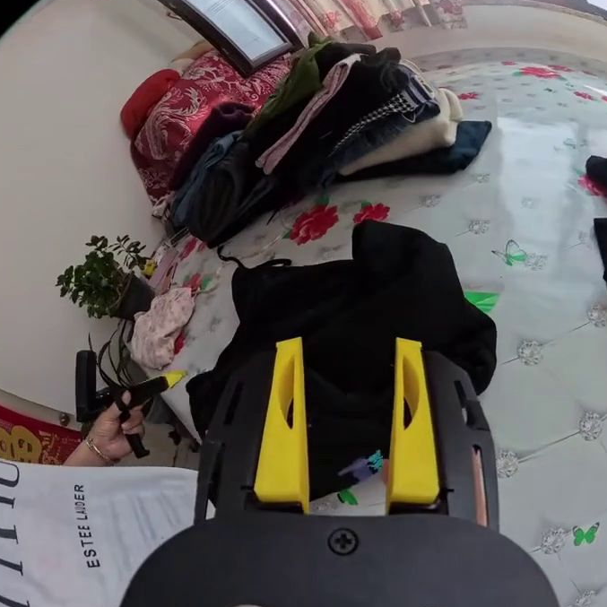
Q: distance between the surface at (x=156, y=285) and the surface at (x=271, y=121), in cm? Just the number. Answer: 106.3
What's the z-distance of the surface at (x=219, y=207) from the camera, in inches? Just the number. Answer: 32.4
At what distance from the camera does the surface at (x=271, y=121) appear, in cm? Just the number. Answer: 53.9
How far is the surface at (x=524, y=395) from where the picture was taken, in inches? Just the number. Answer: 8.7
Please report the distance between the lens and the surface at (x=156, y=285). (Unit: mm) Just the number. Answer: 1257
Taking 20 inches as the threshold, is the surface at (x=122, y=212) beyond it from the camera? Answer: yes
